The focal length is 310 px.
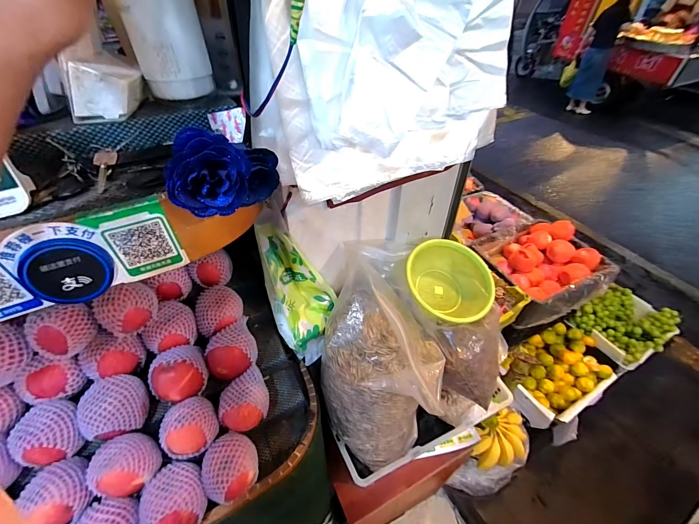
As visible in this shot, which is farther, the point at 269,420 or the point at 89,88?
the point at 269,420

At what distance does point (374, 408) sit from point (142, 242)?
1.657 feet

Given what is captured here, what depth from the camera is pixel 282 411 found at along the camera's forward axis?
65.0 cm

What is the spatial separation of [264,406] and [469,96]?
25.18 inches

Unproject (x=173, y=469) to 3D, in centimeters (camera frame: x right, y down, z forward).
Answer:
(-30.6, 36.1, 54.3)

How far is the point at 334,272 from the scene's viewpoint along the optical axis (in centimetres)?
76.4

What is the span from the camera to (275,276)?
26.82 inches

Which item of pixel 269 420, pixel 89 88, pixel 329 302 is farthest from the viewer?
pixel 329 302

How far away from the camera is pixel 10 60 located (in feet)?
0.773

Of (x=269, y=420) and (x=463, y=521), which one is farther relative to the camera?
(x=463, y=521)

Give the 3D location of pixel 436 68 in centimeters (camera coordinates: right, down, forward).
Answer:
(10.9, -24.0, 38.8)

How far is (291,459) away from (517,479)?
114.4cm

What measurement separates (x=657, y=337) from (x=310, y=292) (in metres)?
1.699

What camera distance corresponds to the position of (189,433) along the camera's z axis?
0.549 m

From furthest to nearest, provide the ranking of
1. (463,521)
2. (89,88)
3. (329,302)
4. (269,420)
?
(463,521), (329,302), (269,420), (89,88)

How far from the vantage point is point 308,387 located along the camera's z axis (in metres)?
0.709

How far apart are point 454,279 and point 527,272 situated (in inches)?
27.51

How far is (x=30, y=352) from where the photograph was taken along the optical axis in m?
0.542

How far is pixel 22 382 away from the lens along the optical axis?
0.539 meters

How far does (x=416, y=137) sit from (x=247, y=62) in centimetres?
25.4

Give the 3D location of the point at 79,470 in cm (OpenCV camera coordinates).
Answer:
(-44.5, 34.5, 51.5)

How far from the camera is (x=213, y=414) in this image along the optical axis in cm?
57.6

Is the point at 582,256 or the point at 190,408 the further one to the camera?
the point at 582,256
